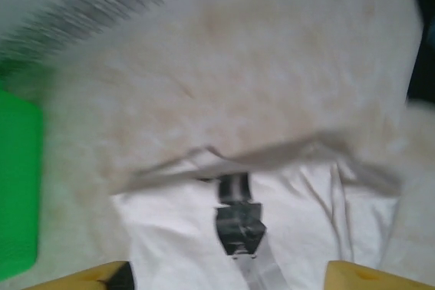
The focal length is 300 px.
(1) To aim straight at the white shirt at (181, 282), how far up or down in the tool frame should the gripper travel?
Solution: 7.6in down
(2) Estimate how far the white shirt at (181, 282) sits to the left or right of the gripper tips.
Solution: 2.0in left
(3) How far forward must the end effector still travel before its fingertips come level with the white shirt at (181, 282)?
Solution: 6.8in
